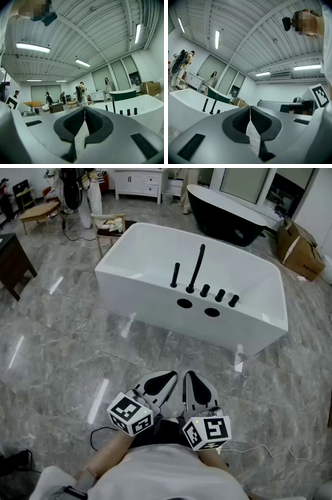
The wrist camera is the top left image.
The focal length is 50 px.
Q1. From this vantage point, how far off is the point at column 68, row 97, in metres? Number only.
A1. 5.31

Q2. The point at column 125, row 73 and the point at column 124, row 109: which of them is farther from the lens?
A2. point at column 125, row 73

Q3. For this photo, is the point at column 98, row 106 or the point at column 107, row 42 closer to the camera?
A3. point at column 98, row 106

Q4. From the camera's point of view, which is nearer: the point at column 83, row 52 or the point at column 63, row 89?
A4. point at column 83, row 52

